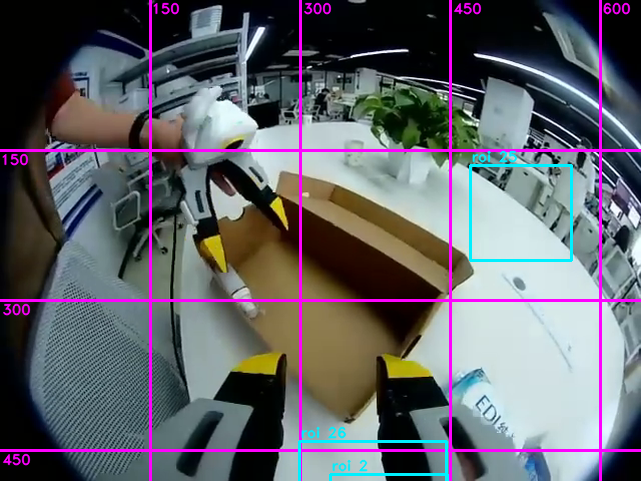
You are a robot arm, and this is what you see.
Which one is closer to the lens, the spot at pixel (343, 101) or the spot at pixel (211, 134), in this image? spot at pixel (211, 134)
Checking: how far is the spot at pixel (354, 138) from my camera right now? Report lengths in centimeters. 100.1
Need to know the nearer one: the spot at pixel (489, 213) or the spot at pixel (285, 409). spot at pixel (285, 409)
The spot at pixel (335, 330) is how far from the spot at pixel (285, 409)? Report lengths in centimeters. 11.6
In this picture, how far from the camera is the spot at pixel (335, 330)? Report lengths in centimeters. 25.6
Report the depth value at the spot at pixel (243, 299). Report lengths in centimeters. 25.4
